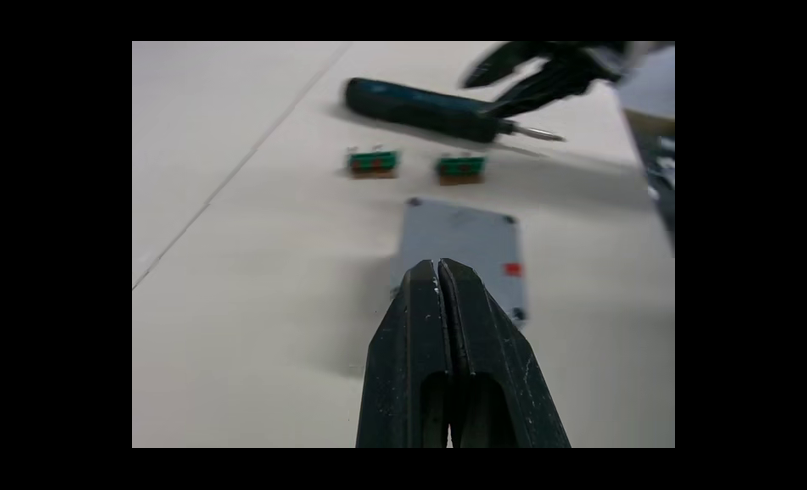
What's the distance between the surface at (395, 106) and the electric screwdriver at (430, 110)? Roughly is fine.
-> 0.04 metres
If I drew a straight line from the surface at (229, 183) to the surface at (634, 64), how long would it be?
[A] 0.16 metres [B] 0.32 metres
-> [B] 0.32 metres
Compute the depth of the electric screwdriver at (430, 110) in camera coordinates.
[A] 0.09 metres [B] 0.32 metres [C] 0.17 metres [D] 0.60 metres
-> [B] 0.32 metres
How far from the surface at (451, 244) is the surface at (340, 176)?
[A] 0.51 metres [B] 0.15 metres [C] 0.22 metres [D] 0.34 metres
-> [B] 0.15 metres
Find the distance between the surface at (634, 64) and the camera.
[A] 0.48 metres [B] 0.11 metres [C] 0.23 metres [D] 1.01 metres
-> [C] 0.23 metres
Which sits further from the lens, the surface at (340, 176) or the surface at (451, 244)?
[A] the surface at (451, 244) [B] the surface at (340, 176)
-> [B] the surface at (340, 176)
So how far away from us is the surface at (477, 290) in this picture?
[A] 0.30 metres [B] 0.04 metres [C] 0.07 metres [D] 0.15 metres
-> [C] 0.07 metres
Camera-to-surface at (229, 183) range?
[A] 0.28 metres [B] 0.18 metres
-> [A] 0.28 metres
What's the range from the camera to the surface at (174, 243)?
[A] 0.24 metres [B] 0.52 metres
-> [A] 0.24 metres
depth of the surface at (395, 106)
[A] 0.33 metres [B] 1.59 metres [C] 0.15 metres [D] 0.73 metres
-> [A] 0.33 metres
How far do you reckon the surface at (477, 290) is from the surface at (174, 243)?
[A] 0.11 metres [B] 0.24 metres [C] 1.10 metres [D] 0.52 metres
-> [B] 0.24 metres
